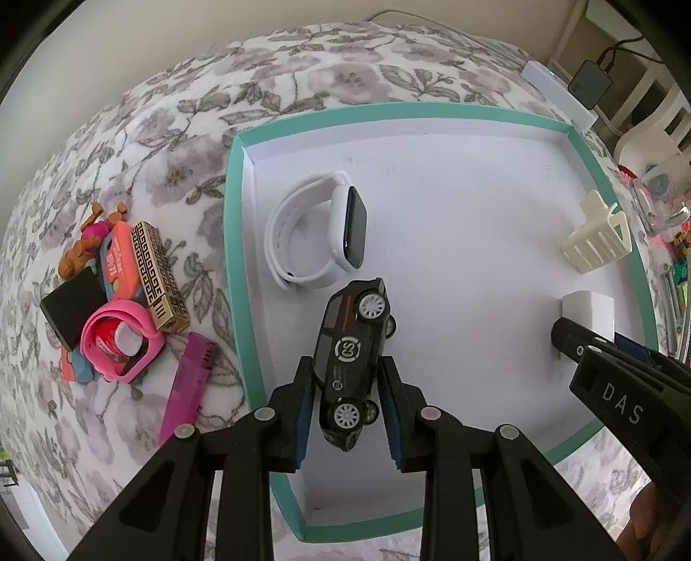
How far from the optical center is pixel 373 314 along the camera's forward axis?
10.6 centimetres

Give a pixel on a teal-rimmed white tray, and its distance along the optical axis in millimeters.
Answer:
[233,268], 120 millimeters

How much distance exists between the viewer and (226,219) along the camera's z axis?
12.2 centimetres

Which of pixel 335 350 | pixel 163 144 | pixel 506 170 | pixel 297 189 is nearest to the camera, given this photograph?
pixel 335 350

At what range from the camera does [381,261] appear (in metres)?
0.14

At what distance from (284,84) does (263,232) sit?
166mm

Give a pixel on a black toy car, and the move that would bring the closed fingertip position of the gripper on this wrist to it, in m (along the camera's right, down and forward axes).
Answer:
(352,345), offset (0.004, -0.015, -0.024)

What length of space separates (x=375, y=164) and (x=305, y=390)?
0.467 feet

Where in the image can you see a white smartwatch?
[320,235]

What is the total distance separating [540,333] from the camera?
132 millimetres

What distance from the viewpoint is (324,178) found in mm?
123

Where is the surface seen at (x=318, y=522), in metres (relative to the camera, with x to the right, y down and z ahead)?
(-0.014, 0.120, 0.103)

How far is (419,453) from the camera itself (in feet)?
0.22

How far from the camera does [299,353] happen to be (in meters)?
0.14

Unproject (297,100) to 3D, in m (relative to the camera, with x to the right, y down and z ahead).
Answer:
(-0.041, -0.170, 0.181)

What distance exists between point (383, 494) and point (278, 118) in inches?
10.43

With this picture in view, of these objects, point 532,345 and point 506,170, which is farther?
point 506,170

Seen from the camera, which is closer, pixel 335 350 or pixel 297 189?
pixel 335 350

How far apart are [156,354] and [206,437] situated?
9.1 cm

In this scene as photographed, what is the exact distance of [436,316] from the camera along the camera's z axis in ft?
0.45
